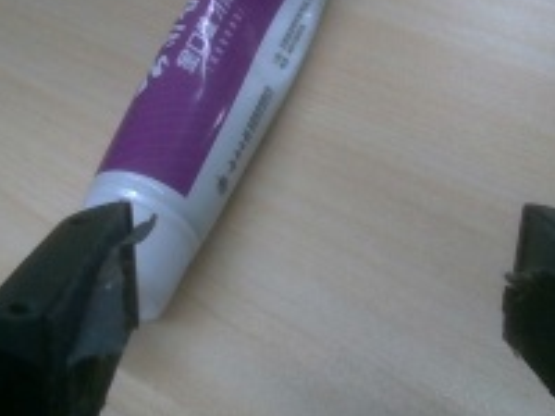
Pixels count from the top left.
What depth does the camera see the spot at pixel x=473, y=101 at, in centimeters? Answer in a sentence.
The camera sees the spot at pixel x=473, y=101 at a depth of 18.3cm.

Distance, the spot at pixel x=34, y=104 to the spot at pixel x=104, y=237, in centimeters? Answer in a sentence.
Going straight from the spot at pixel x=34, y=104 to the spot at pixel x=104, y=237 covers 12.4cm.

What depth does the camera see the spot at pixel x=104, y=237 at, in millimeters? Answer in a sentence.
The spot at pixel x=104, y=237 appears at a camera distance of 85mm.

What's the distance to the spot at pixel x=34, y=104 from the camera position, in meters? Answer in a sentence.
The spot at pixel x=34, y=104 appears at a camera distance of 0.191m.

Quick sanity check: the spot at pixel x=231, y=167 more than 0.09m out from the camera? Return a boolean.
True

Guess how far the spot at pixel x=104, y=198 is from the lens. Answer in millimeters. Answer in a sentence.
From the lens, the spot at pixel x=104, y=198 is about 132mm away.

